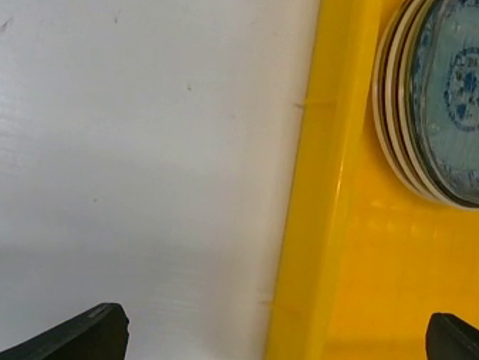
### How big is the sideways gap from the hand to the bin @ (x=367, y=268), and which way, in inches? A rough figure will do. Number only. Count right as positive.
2

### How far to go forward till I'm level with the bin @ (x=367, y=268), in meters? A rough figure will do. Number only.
0.16

